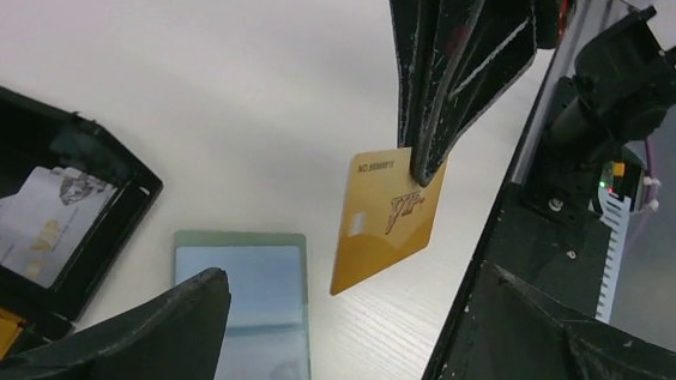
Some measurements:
If the image is cropped to the columns between its right edge and the silvery credit card near (x=46, y=222)'s center, is the gold card near (x=388, y=211)'s center inside the crop?
a: no b: yes
-> b
If the gold card near (x=388, y=211) should be pushed away from the silvery credit card near (x=46, y=222), do the fingers go on its left or right side in the camera image?
a: left b: right
-> a
